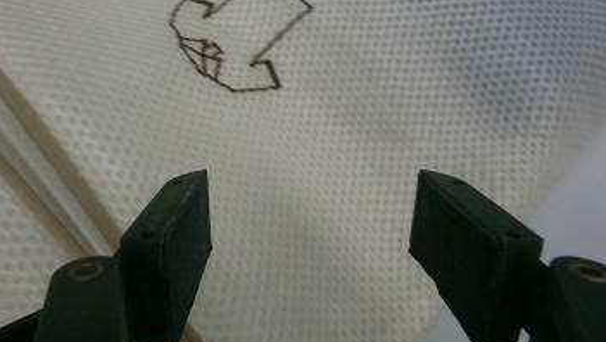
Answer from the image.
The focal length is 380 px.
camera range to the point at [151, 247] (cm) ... 6.7
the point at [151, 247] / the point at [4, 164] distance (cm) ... 9.3
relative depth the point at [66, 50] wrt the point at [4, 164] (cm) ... 3.2
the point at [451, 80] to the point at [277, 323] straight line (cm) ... 13.1
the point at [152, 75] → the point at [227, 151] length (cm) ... 4.7
